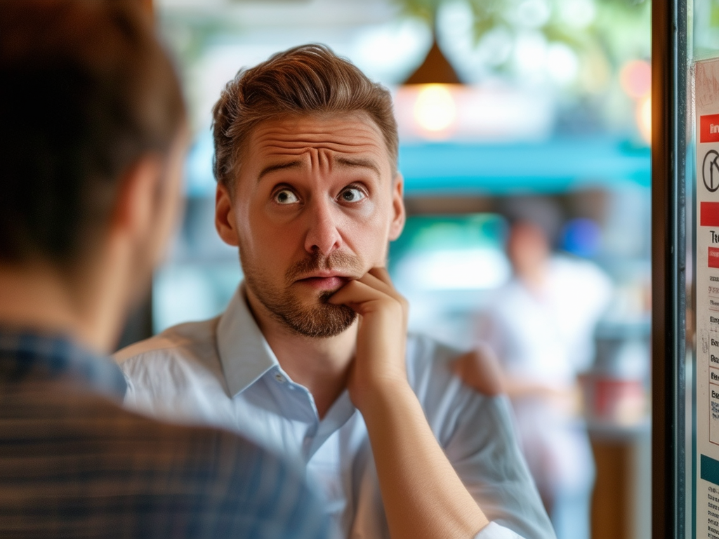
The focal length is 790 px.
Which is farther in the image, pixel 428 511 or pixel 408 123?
pixel 408 123

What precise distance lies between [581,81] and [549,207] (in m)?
1.71

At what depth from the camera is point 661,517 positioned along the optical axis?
1.18 m

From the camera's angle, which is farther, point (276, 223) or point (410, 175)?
point (410, 175)

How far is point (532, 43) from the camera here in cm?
543

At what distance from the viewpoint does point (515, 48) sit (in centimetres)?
540

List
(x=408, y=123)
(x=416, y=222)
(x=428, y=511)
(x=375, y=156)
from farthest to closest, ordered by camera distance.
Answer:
(x=416, y=222) > (x=408, y=123) > (x=375, y=156) > (x=428, y=511)

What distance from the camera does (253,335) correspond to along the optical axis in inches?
55.1

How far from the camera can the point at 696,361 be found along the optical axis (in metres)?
1.13

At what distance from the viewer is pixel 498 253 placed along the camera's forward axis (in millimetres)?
4980

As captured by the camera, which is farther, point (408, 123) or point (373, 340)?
point (408, 123)

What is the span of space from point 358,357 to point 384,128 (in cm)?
41

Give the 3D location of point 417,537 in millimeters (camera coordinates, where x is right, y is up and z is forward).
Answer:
(84, -389, 1137)

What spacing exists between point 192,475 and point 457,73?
277 cm

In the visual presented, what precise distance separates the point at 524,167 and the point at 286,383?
2.84 metres

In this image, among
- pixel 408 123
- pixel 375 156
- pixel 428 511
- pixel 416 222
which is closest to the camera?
pixel 428 511

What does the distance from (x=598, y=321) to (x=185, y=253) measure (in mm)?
2464

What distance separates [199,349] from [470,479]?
1.75ft

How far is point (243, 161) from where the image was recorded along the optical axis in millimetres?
1378

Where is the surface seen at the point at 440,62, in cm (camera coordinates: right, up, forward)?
(33, 84, 319)

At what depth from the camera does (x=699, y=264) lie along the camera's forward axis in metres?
1.12

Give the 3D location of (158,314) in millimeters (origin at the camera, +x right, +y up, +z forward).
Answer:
(-1023, -227, 4018)

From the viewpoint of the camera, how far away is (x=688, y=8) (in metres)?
1.13
